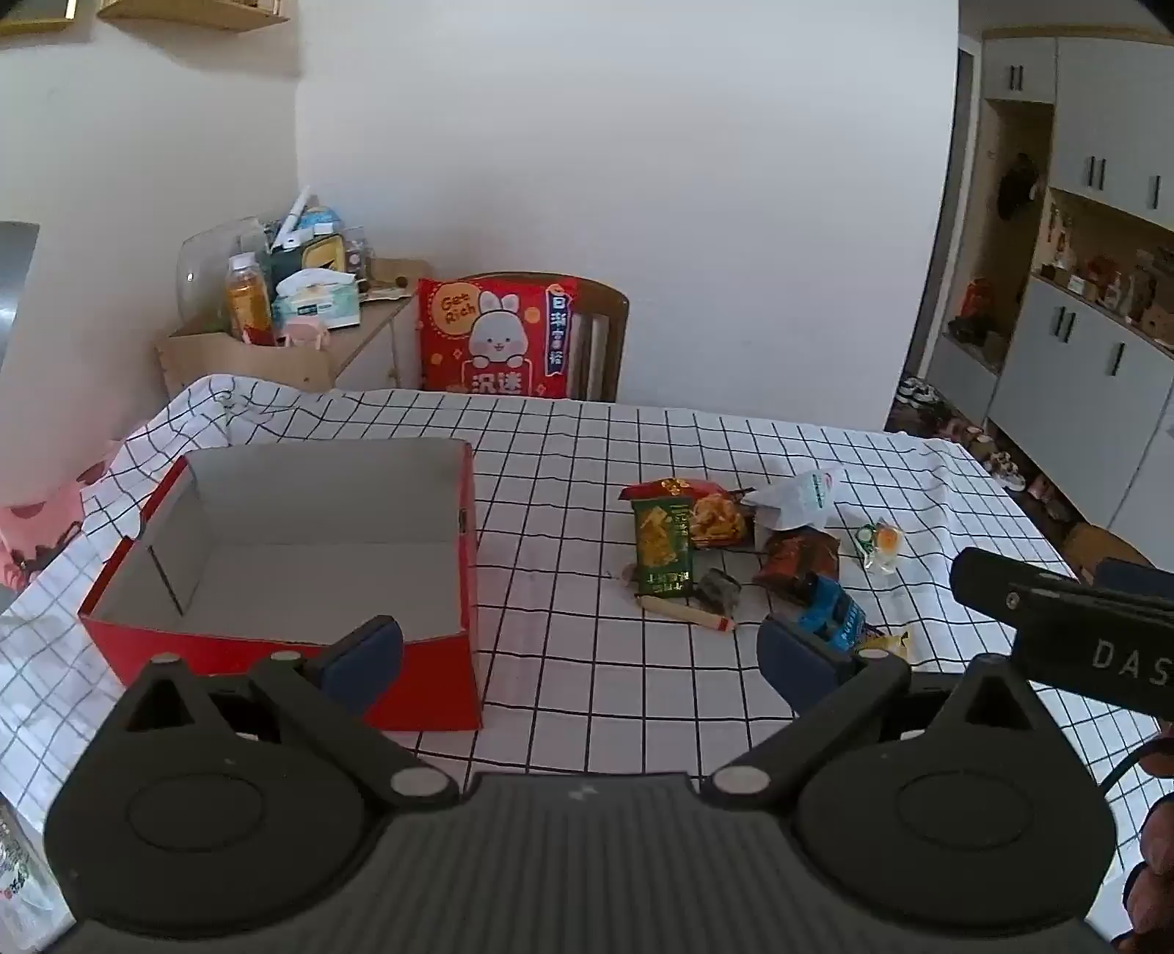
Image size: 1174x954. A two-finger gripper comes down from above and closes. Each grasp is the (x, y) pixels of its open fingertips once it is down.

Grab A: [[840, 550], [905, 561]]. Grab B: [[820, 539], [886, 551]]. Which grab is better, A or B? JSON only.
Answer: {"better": "A", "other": "finger_hits_object"}

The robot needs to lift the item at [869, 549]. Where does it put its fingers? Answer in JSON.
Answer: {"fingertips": [[844, 539], [904, 570]]}

